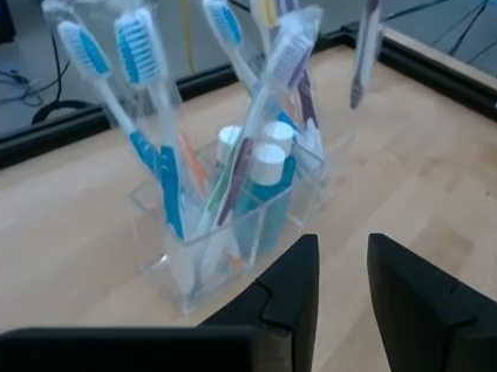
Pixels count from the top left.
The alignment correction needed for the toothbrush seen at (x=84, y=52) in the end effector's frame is 4.8 in left and 2.0 in up.
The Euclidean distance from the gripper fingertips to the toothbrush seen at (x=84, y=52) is 6.6 in.
